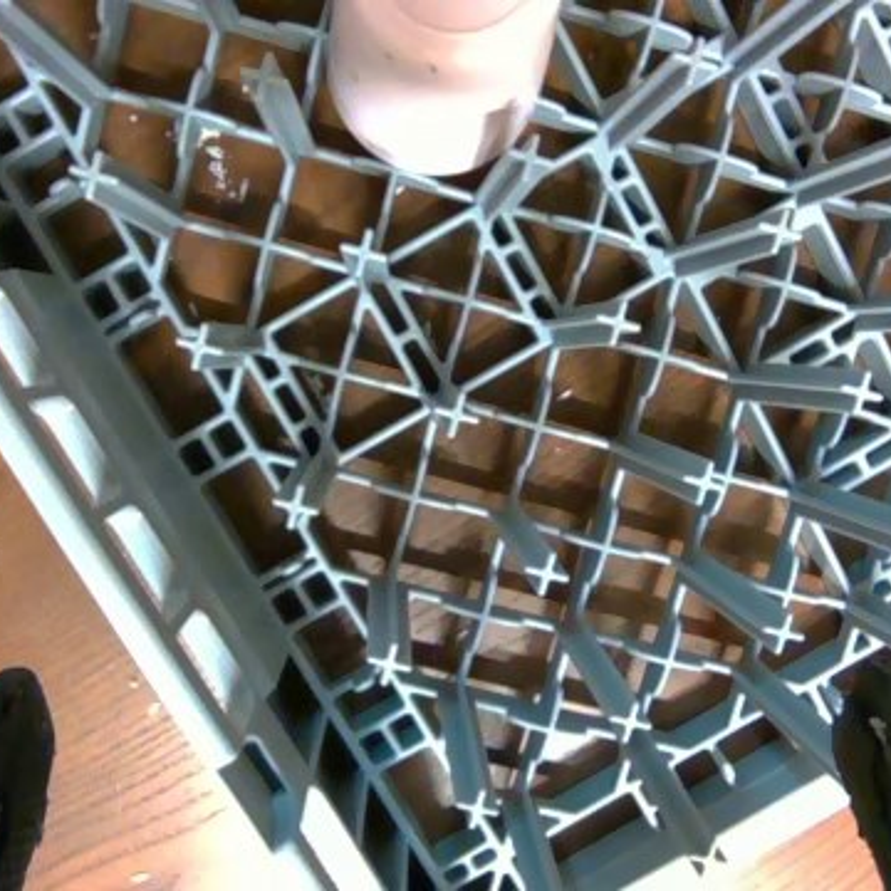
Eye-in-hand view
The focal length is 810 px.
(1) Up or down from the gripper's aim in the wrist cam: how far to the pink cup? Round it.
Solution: Up: 7 centimetres.
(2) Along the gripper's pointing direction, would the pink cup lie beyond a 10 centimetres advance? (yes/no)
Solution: Yes.
